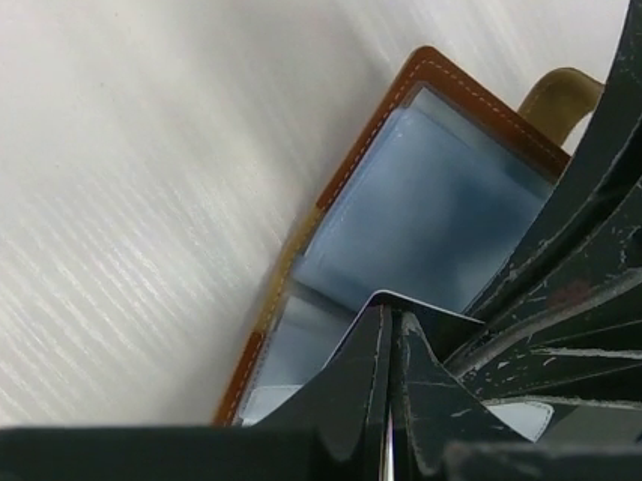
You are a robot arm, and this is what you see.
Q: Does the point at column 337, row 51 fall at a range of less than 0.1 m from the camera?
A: no
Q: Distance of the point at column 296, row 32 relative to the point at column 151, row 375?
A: Just about 0.112 m.
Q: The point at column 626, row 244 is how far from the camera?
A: It's 0.113 m away.
